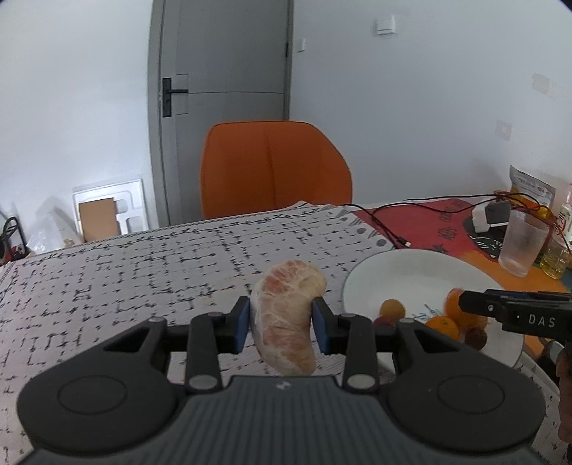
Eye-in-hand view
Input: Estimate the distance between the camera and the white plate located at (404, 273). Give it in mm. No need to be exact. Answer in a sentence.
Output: Seen from the camera, the white plate located at (404, 273) lies at a depth of 303mm.
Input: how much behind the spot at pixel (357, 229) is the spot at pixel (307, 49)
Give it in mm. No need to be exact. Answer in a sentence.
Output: Measured from the camera, the spot at pixel (307, 49) sits behind the spot at pixel (357, 229) by 872mm.
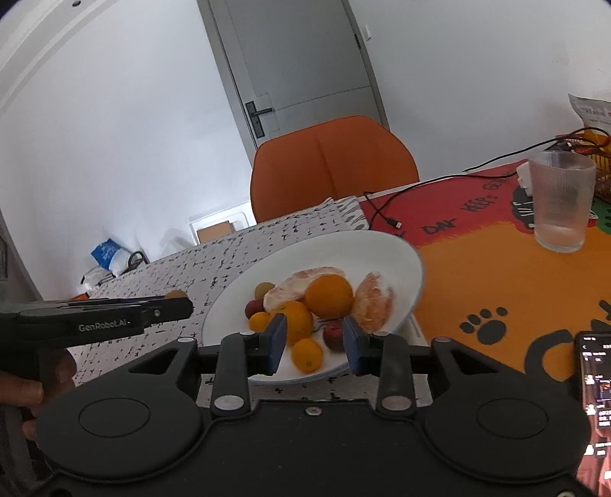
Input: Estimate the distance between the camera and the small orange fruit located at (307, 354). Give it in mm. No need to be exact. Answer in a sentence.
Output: Seen from the camera, the small orange fruit located at (307, 354) lies at a depth of 193mm.
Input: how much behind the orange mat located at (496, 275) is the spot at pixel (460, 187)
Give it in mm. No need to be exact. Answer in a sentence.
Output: Measured from the camera, the spot at pixel (460, 187) sits behind the orange mat located at (496, 275) by 223mm.
